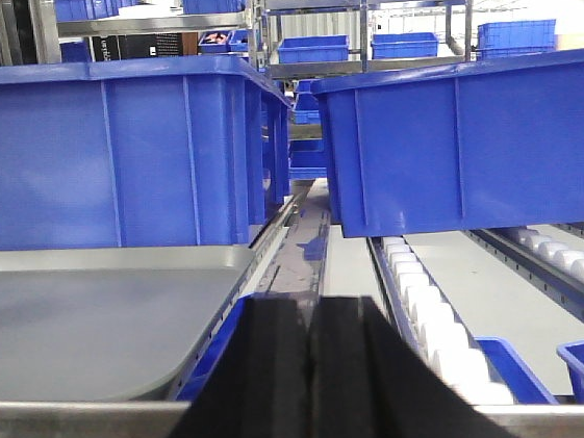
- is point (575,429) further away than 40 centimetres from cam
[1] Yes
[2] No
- 2
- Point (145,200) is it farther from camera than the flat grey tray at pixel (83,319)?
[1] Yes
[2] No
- 1
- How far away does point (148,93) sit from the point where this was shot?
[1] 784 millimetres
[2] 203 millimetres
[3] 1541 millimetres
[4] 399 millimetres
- 4
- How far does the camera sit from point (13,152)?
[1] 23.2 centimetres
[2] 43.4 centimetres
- 2
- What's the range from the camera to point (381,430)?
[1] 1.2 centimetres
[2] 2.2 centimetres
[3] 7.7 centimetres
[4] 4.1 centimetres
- 3
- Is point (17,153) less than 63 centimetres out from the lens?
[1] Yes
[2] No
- 1
